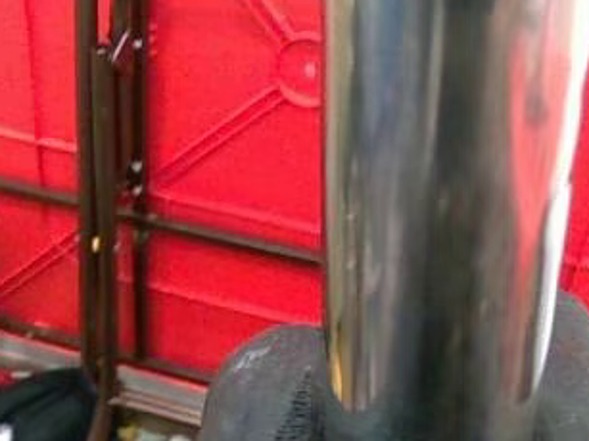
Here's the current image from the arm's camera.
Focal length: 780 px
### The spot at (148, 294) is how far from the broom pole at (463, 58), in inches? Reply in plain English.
The segment joining the broom pole at (463, 58) and the spot at (148, 294) has a length of 36.1 inches.

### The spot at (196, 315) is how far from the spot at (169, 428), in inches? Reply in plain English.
The segment joining the spot at (169, 428) and the spot at (196, 315) has a length of 12.1 inches.

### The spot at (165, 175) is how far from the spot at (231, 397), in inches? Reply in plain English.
The segment joining the spot at (231, 397) and the spot at (165, 175) has a length of 31.5 inches.

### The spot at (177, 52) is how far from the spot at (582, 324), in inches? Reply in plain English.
The segment joining the spot at (582, 324) and the spot at (177, 52) has a length of 29.1 inches.

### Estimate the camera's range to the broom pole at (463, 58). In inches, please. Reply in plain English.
The distance between the lens and the broom pole at (463, 58) is 2.1 inches.

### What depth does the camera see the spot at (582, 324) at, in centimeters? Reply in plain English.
The depth of the spot at (582, 324) is 7.7 centimeters.

